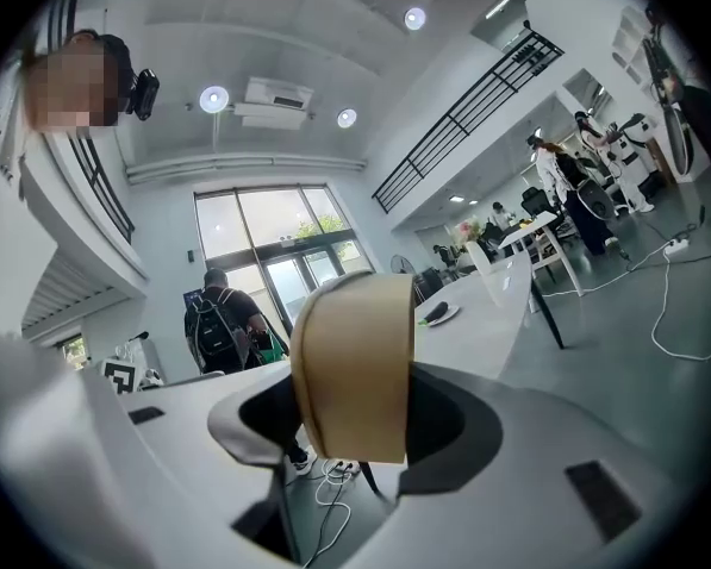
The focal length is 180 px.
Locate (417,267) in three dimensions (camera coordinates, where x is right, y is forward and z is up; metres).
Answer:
(1.736, 4.874, 0.475)

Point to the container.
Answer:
[355, 366]

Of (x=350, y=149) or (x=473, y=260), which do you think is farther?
(x=350, y=149)

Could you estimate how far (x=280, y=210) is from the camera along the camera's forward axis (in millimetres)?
3729

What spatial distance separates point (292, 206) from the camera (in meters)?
3.935

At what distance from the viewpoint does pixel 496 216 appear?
3.079 meters

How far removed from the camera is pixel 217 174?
276.3cm

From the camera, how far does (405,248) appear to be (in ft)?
16.170

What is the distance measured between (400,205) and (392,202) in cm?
42.8

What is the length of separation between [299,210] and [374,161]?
2.734 meters

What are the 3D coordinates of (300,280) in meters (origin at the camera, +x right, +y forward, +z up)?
(-1.080, 3.454, 0.078)

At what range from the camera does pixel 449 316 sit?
0.578 metres

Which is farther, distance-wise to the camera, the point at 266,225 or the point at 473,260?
the point at 266,225

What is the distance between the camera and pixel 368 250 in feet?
14.166

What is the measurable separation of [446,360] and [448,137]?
15.655 ft

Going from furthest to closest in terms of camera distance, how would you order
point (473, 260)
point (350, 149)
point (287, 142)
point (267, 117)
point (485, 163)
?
point (350, 149) → point (287, 142) → point (485, 163) → point (267, 117) → point (473, 260)

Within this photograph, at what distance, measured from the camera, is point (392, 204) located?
4.771 metres

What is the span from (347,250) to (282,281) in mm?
1770
